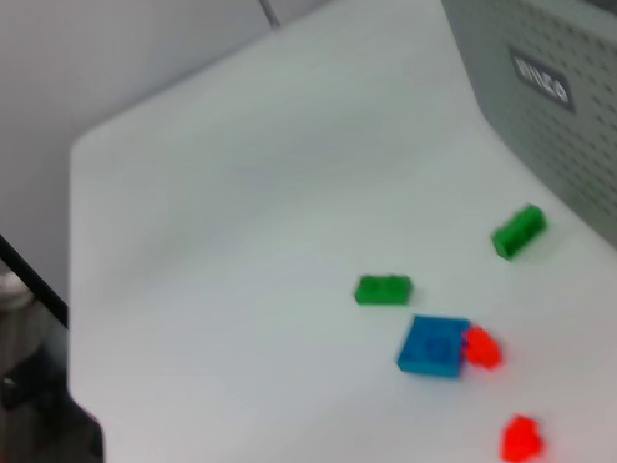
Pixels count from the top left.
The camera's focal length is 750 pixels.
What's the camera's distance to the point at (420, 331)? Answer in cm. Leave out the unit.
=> 39.9
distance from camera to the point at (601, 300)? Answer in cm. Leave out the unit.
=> 38.1
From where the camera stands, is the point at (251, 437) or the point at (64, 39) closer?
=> point at (251, 437)
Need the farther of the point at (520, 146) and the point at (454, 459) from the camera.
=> point at (520, 146)
